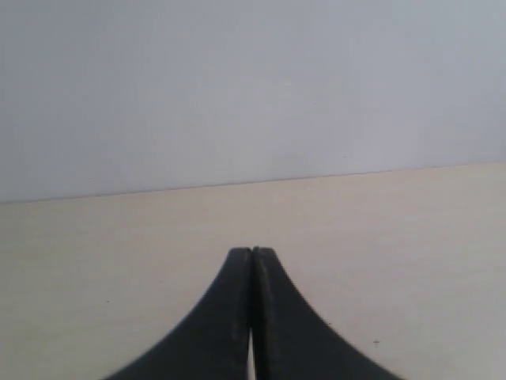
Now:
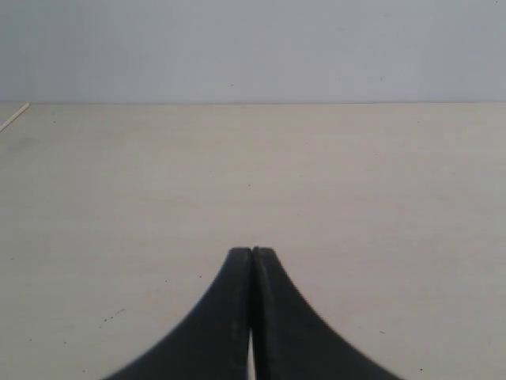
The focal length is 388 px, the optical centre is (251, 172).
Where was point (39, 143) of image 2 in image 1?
out of view
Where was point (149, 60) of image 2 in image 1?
out of view
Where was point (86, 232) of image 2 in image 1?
out of view
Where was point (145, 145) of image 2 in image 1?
out of view
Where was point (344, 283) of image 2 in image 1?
out of view
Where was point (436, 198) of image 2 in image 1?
hidden
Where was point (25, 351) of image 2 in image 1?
out of view
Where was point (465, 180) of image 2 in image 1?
[302, 264]
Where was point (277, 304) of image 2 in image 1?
on the gripper
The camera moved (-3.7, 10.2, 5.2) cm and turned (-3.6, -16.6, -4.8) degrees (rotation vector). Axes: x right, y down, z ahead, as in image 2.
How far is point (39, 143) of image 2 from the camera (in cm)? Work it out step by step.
Match in image 1: out of view, so can't triangulate
Estimated depth ~ 56.6 cm
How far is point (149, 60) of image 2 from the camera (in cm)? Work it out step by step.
Match in image 1: out of view, so can't triangulate
Estimated depth ~ 65.9 cm
